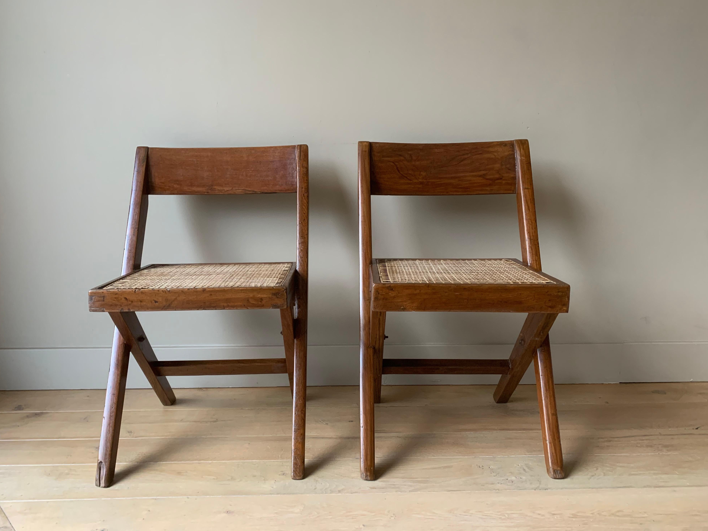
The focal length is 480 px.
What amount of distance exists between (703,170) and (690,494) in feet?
3.09

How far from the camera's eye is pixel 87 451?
1.17 meters

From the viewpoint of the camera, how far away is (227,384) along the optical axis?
4.99 feet

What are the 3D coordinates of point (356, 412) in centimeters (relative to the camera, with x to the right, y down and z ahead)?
(1, 41, 134)

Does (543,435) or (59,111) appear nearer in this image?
(543,435)

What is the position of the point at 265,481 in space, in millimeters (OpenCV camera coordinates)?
(-192, 467, 1043)

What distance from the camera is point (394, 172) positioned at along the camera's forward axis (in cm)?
122

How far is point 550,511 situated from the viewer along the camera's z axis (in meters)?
0.94

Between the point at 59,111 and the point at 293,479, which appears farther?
the point at 59,111

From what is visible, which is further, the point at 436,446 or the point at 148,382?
the point at 148,382

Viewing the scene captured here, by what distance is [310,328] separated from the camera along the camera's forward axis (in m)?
1.49

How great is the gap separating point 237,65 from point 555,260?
1094mm

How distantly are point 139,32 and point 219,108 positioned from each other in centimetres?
29

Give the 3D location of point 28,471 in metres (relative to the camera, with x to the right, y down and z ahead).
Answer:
(-0.73, 0.46, 1.09)

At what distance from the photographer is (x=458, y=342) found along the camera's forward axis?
1.51 m

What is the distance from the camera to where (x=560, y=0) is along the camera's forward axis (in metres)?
1.34

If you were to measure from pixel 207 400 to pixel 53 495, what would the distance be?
48 centimetres

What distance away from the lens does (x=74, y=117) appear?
1366 mm

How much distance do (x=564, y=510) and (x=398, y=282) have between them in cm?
55

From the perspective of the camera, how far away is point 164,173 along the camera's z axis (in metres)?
1.25

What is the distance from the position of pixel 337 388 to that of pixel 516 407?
0.53 meters
